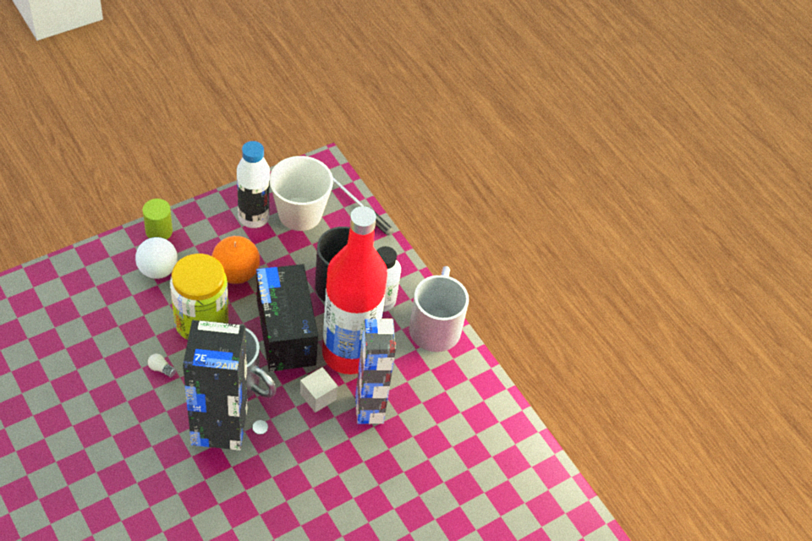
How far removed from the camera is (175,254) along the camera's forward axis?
170.6cm

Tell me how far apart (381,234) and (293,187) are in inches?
5.95

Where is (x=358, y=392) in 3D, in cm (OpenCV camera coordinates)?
(-6.3, 16.1, 159.7)

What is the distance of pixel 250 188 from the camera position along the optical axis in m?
1.722

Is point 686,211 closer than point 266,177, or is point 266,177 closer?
point 266,177

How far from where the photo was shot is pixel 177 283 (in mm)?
1584

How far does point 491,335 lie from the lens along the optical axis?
8.043 feet

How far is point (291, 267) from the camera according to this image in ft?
5.464

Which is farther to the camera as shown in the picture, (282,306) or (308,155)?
(308,155)

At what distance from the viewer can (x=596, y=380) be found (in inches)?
94.90

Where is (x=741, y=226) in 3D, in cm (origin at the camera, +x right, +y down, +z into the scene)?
(74.4, -9.8, 268.5)

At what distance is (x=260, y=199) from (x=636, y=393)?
39.25 inches

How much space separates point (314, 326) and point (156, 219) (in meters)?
0.298

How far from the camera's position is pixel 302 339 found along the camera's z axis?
1603mm

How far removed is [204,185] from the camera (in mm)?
2610

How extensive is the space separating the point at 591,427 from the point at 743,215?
68.1cm

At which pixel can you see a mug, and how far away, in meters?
(439, 304), 1.728 meters

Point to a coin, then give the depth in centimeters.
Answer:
(260,427), 160.0 centimeters

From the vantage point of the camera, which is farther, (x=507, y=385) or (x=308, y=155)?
(x=308, y=155)
